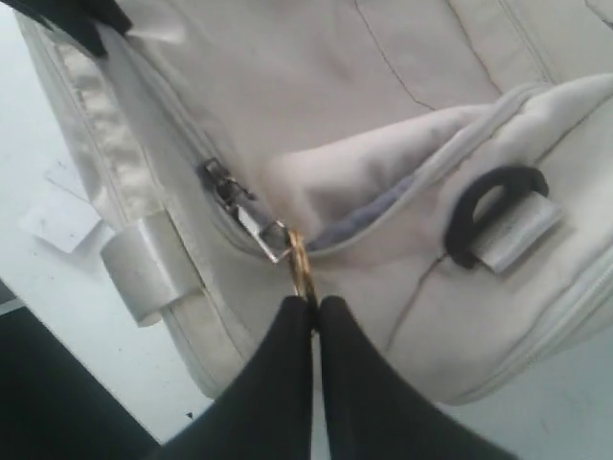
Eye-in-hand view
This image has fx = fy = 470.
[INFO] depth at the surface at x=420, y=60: 364 mm
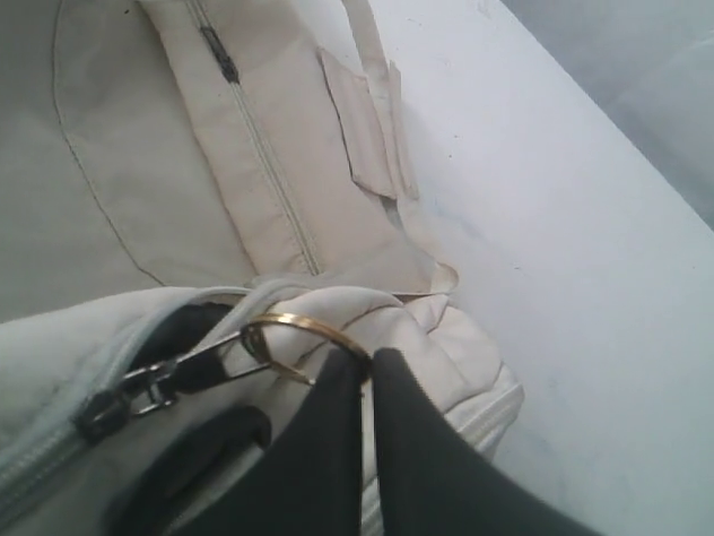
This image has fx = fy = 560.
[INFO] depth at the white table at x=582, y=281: 496 mm
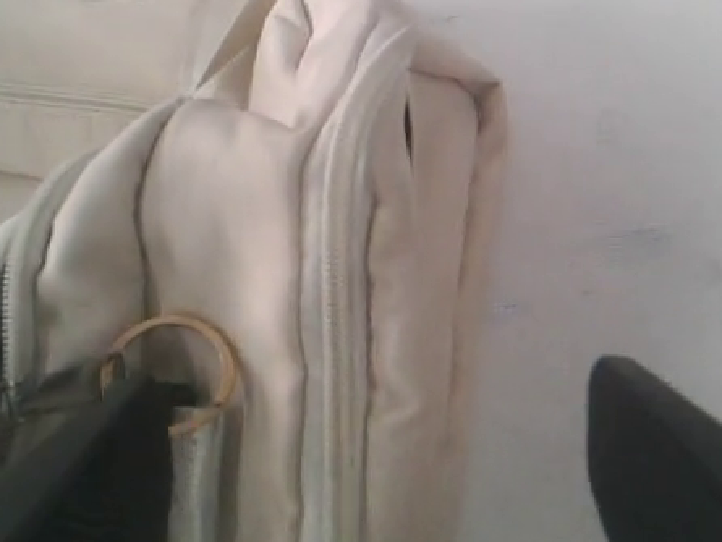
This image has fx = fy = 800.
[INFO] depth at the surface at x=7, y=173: 348 mm
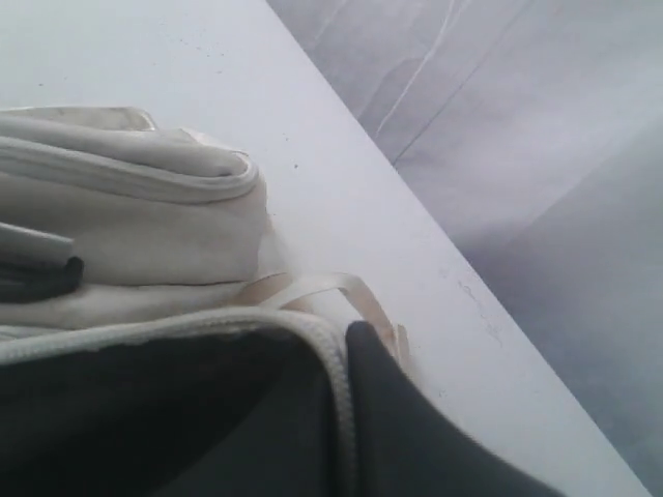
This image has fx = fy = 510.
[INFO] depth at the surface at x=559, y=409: 458 mm
